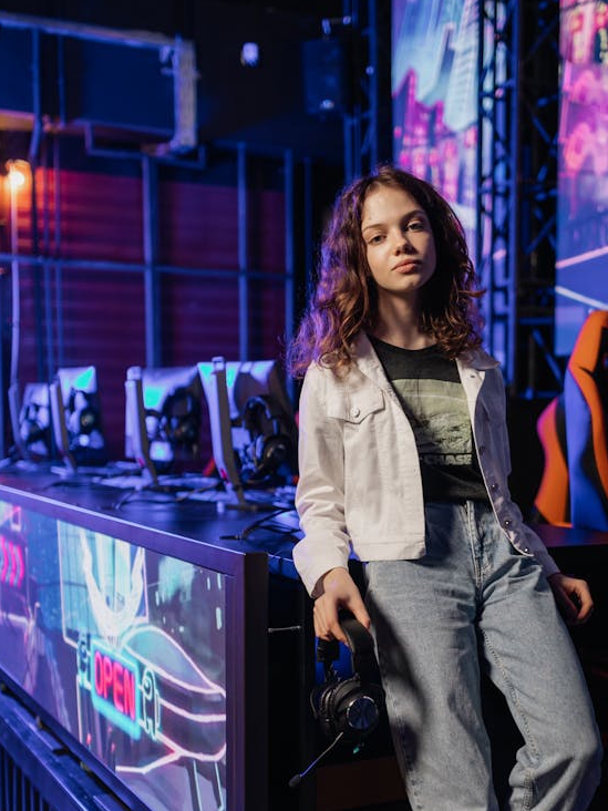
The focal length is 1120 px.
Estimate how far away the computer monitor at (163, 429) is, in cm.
364.6
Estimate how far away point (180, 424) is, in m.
3.61
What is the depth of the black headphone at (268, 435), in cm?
306.8
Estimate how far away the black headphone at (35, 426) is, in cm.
501.6
